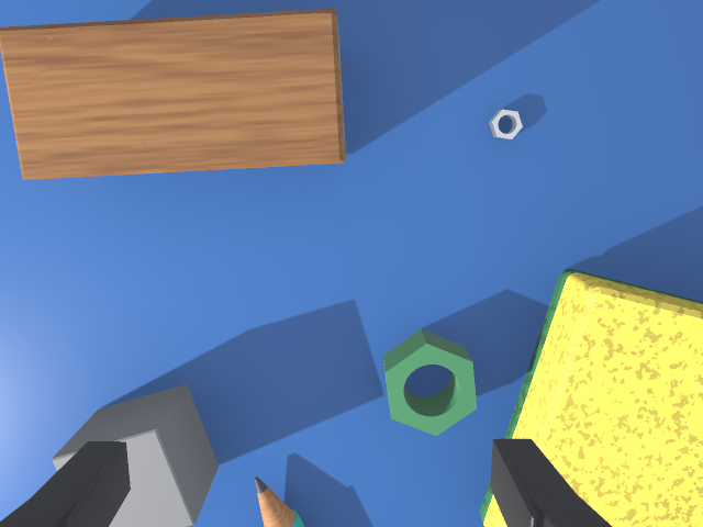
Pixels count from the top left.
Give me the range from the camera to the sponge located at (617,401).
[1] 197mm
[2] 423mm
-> [1]
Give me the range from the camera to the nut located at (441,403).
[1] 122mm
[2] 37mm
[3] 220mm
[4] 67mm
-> [3]
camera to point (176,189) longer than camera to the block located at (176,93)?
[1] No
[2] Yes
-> [2]
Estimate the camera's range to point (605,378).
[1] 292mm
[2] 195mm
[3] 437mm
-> [2]
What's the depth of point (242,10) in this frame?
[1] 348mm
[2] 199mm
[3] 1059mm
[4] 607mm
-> [2]
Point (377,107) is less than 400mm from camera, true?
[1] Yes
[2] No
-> [1]
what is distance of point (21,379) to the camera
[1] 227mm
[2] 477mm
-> [1]
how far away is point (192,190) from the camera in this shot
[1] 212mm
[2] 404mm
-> [1]
